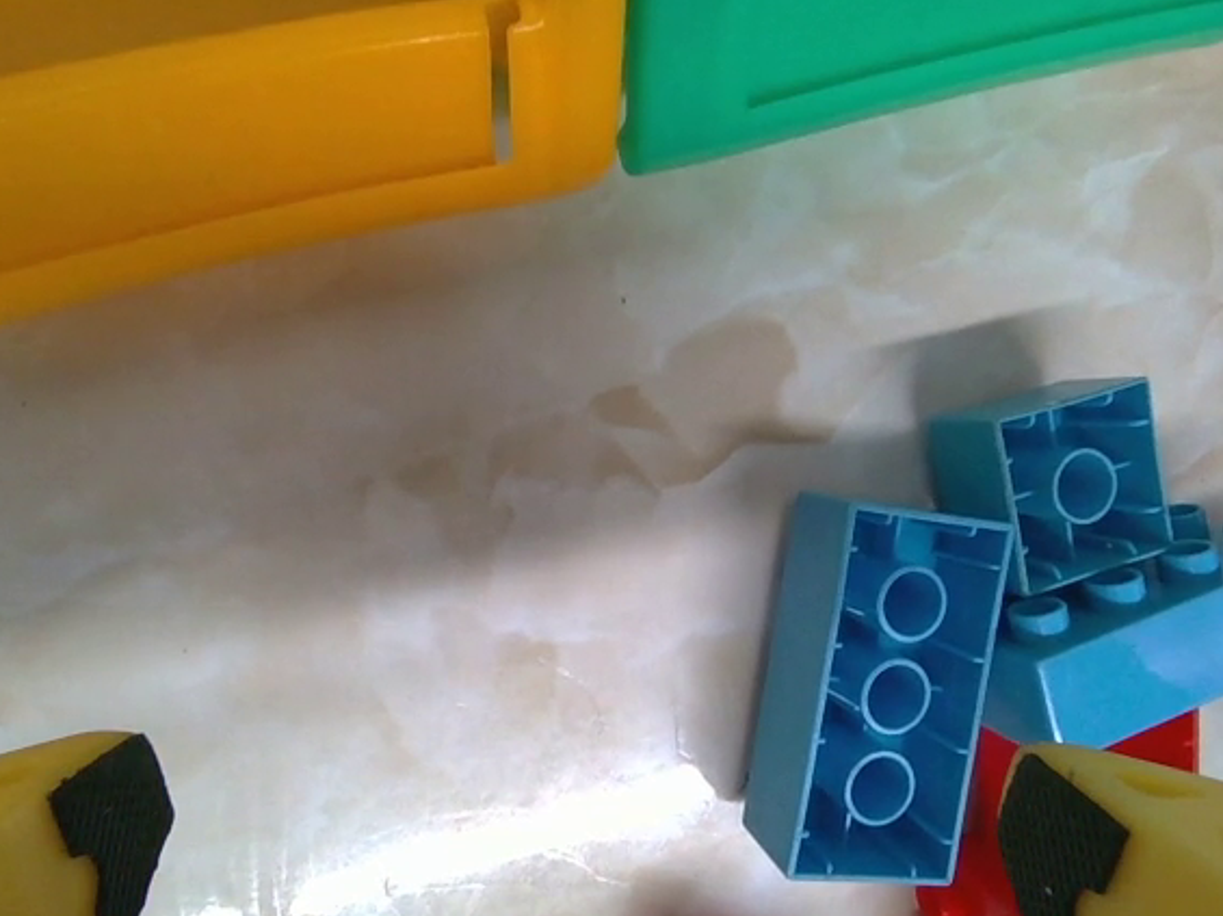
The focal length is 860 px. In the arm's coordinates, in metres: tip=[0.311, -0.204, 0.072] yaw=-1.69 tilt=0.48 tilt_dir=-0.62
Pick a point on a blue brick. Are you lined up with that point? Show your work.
Blue brick: at (879, 691)
Where the gripper would land: (498, 651)
Error right in the image ~ 0.064 m
Error up in the image ~ -0.006 m
Image right, in the arm's axes = (cos(yaw), sin(yaw)) = (cos(-1.69), sin(-1.69)) = (-0.119, -0.993)
Image up, in the arm's axes = (-sin(yaw), cos(yaw)) = (0.993, -0.119)
Move = error right * image right + error up * image up = 0.064 * (-0.119, -0.993) + (-0.006) * (0.993, -0.119) = (-0.014, -0.063) m
New position = tip + move = (0.311, -0.204) + (-0.014, -0.063) = (0.297, -0.267) m
Distance to move = sqrt((-0.014)**2 + (-0.063)**2) = 0.065 m
Lined up (within 0.02 m)? 0.065 >= 0.02, so no
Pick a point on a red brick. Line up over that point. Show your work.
Red brick: at (966, 908)
Where the gripper would land: (498, 651)
Error right in the image ~ 0.085 m
Error up in the image ~ -0.049 m
Image right, in the arm's axes = (cos(yaw), sin(yaw)) = (cos(-1.69), sin(-1.69)) = (-0.119, -0.993)
Image up, in the arm's axes = (-sin(yaw), cos(yaw)) = (0.993, -0.119)
Move = error right * image right + error up * image up = 0.085 * (-0.119, -0.993) + (-0.049) * (0.993, -0.119) = (-0.059, -0.079) m
New position = tip + move = (0.311, -0.204) + (-0.059, -0.079) = (0.252, -0.283) m
Distance to move = sqrt((-0.059)**2 + (-0.079)**2) = 0.099 m
Already lined up (within 0.02 m)? 0.099 >= 0.02, so no
